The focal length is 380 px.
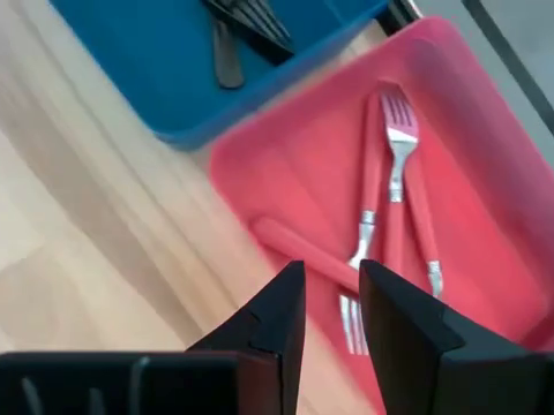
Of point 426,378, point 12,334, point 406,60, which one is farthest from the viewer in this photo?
point 406,60

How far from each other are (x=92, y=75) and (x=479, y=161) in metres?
0.289

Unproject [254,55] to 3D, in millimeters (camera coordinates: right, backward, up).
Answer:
(-16, -283, 114)

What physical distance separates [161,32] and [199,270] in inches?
6.79

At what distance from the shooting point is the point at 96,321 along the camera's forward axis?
24.3 centimetres

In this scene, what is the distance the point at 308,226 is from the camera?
10.72 inches

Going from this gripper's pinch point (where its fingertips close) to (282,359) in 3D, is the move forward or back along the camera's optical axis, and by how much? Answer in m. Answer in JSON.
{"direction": "back", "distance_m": 0.049}

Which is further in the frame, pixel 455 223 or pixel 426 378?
pixel 455 223

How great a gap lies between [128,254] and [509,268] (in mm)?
290

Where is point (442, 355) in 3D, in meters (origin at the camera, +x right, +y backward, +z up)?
(0.026, -0.057, -0.023)

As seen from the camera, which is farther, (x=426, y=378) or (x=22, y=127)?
(x=22, y=127)

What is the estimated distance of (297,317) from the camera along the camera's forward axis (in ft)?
0.248

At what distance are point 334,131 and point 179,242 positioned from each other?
139mm

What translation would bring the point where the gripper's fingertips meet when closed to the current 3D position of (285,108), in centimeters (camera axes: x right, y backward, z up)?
(-1.2, -12.0, 7.9)

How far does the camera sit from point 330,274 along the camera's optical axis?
0.867 ft

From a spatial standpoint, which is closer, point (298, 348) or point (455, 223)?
point (298, 348)

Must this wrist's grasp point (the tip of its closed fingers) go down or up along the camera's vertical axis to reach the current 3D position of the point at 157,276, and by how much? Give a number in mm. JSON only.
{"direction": "down", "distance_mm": 26}

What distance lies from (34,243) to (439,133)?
0.299 m

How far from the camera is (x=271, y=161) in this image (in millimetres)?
274

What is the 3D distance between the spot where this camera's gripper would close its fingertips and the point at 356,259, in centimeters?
16.6

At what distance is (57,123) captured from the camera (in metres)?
0.256

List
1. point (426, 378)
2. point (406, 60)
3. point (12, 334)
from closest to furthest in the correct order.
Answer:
point (426, 378) → point (12, 334) → point (406, 60)

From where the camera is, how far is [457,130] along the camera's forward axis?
0.282 meters

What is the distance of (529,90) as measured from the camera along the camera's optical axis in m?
1.342

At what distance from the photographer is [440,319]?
0.067 m

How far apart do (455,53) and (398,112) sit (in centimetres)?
5.4

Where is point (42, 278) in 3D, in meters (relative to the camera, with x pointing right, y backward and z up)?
(-0.146, -0.242, -0.044)
